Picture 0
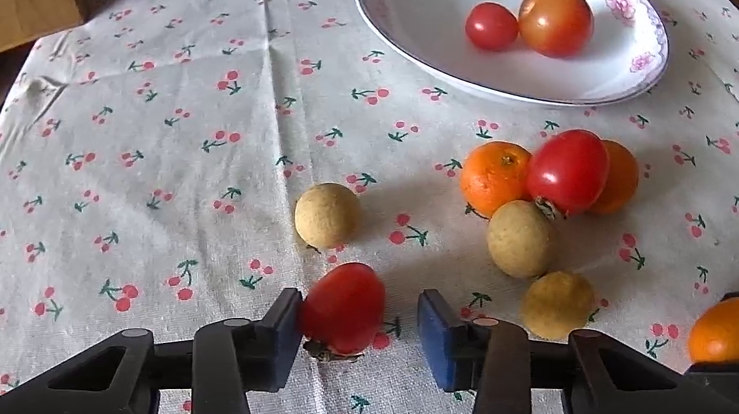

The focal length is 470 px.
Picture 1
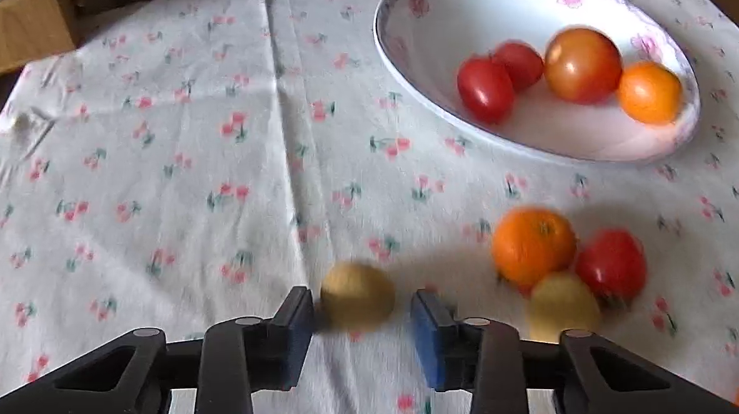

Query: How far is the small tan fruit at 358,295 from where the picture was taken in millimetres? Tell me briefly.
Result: Maybe 151 mm.
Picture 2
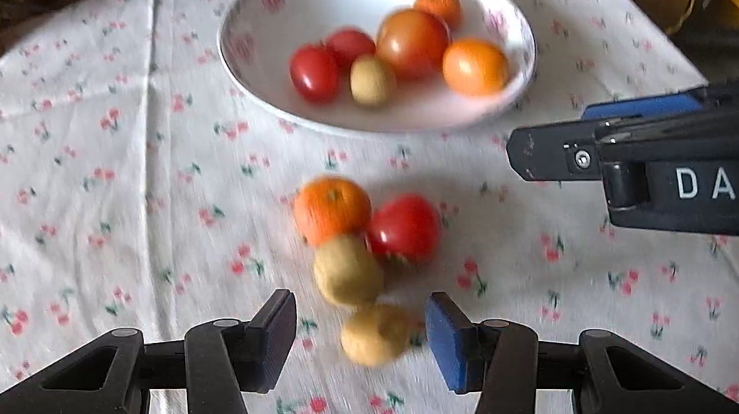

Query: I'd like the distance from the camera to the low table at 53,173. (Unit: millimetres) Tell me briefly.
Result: 222 mm.
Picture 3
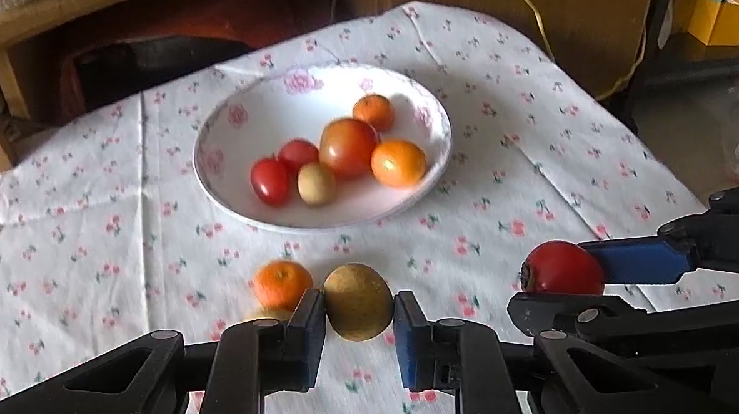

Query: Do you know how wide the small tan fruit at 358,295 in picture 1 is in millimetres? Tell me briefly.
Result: Something like 26 mm.
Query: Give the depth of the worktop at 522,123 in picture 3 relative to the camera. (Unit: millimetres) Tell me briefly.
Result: Estimated at 376 mm.
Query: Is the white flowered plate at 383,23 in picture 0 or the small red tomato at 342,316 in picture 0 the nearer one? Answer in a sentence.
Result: Pretty sure it's the small red tomato.
